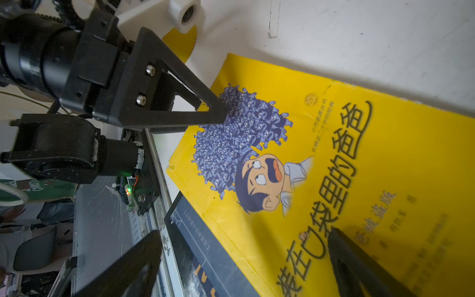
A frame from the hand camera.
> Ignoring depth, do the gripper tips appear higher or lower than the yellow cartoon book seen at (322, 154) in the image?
Lower
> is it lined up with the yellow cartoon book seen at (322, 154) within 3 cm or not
Nope
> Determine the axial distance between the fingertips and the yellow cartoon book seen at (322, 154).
Roughly 34 mm
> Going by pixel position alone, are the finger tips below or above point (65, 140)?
Below
